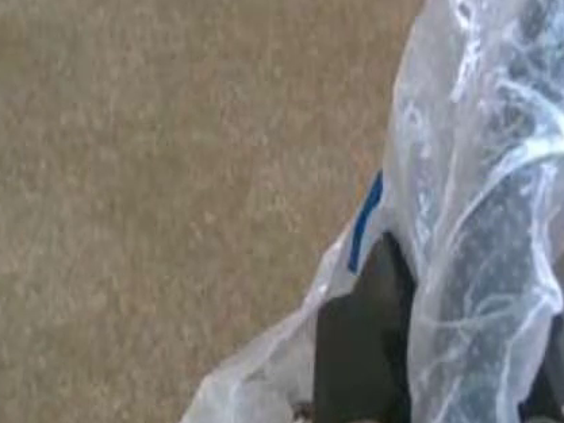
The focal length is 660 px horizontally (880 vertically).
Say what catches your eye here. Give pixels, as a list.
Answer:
- bag (513, 139)

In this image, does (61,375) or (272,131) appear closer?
(61,375)

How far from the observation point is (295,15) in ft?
2.06

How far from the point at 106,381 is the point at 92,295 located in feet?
0.17

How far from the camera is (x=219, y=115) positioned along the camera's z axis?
558 mm

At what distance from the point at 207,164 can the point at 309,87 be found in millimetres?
111

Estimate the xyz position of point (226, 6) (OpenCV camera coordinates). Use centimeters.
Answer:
(-4.9, -14.0, 62.7)

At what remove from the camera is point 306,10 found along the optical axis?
636 mm

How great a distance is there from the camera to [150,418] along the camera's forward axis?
42.3 cm

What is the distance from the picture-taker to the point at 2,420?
41.7 centimetres

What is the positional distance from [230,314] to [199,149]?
0.12 metres

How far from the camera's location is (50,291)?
1.525ft

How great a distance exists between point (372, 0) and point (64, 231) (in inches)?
13.26

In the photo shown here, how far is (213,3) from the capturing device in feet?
2.06

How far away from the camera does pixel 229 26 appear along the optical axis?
61.4cm

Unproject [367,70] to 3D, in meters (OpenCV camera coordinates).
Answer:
(0.078, -0.095, 0.601)

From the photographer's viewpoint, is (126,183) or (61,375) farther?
(126,183)
